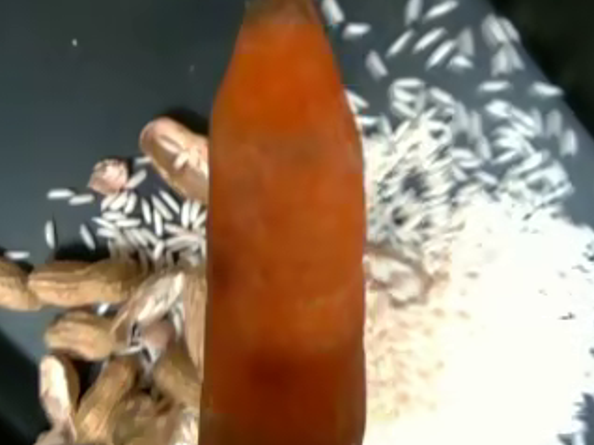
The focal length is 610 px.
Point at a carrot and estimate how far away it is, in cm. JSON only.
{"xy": [282, 389], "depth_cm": 7.0}
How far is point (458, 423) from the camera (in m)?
0.162
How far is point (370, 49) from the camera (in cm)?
13.9
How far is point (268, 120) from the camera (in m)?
0.067
